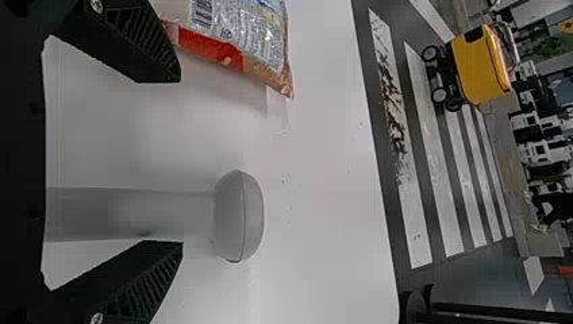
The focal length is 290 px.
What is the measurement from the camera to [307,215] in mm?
345

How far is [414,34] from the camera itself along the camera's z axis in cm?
348.9

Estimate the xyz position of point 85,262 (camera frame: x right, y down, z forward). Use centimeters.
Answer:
(-13.1, 6.5, 18.6)

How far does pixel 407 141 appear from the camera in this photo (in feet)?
8.436

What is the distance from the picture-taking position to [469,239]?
3193mm

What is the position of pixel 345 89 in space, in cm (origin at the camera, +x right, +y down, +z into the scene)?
(8.8, -11.6, 47.9)

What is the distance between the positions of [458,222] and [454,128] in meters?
1.329

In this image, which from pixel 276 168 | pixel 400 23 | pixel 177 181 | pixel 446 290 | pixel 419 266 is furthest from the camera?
pixel 400 23

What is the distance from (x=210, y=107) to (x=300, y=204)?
0.148 metres

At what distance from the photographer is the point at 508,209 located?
5139 mm

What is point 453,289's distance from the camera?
2.560m

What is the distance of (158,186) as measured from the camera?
231mm

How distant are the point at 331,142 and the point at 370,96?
1.986 m

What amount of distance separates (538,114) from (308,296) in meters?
9.914

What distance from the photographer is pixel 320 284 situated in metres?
0.334

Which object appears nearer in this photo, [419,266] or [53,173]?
[53,173]

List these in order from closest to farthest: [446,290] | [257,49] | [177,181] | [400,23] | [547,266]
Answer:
[177,181], [257,49], [446,290], [400,23], [547,266]

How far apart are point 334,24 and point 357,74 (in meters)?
0.094

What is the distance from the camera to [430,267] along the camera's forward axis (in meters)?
2.330

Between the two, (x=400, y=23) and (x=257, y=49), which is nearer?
(x=257, y=49)

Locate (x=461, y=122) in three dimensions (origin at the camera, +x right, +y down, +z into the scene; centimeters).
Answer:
(241.5, -54.8, 413.8)

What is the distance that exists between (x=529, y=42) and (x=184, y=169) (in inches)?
608.18

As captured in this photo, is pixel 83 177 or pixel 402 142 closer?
pixel 83 177
